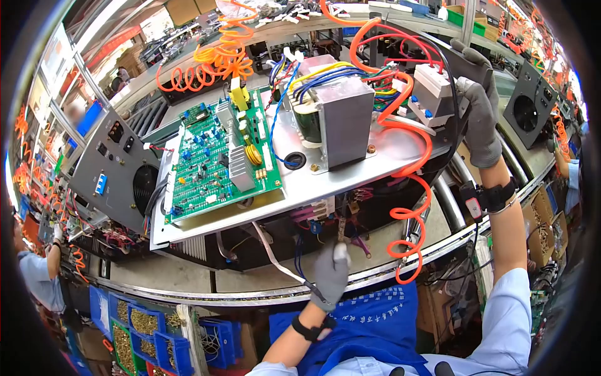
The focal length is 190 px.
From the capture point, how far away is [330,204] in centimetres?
36.0

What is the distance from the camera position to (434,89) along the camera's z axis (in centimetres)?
17.5

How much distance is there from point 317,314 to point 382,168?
0.28 m

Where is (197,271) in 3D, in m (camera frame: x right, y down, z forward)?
(-0.320, 0.280, 0.487)

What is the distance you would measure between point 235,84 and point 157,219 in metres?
0.26

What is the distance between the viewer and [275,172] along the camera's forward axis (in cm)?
22.7

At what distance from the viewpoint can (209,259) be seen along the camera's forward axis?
395 mm

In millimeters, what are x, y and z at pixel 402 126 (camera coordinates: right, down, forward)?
(148, -79, 243)

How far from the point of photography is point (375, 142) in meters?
0.26

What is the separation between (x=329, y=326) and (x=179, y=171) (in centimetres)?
42.1

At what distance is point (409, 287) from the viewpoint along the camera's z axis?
454 mm

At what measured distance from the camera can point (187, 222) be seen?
0.24 meters

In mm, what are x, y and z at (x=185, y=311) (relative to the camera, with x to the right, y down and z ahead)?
(-335, 379, 389)

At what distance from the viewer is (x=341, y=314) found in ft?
1.47

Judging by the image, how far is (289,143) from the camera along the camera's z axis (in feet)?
1.04
